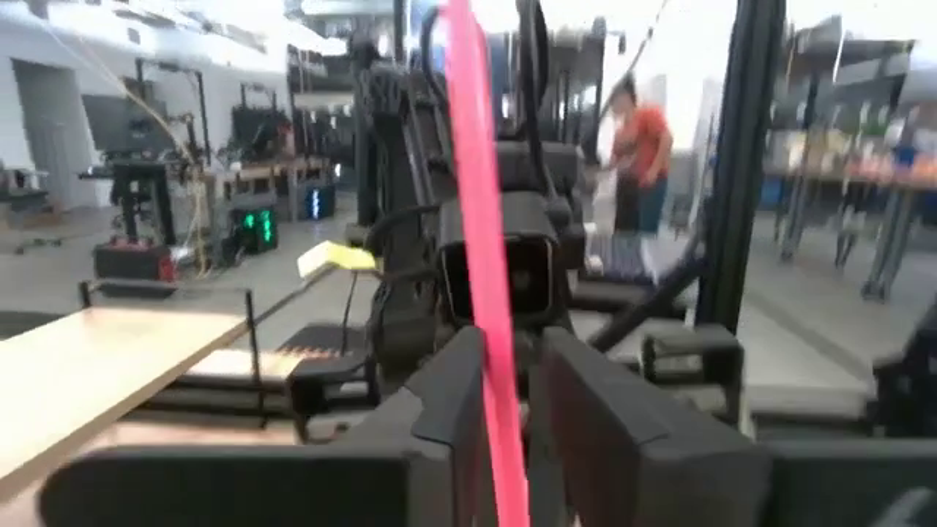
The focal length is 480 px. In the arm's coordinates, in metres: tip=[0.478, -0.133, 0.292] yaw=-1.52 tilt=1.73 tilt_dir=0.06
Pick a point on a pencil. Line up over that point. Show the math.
Pencil: pixel (476, 205)
Going straight down, the gripper lands at: (509, 491)
Offset right in the picture ≈ -0.010 m
Offset up in the picture ≈ 0.002 m
Picture right, in the arm's axes = (cos(yaw), sin(yaw)) = (cos(-1.52), sin(-1.52)) = (0.051, -0.999)
Picture up, in the arm's axes = (-sin(yaw), cos(yaw)) = (0.999, 0.051)
Move = offset right · picture right + offset up · picture up = -0.010 · (0.051, -0.999) + 0.002 · (0.999, 0.051) = (0.001, 0.010) m
Goal = tip + move = (0.478, -0.133) + (0.001, 0.010) = (0.479, -0.123) m
Length of the move = √(0.001² + 0.010²) = 0.010 m
Lined up before moving (within 0.02 m)? 0.010 < 0.02, so yes
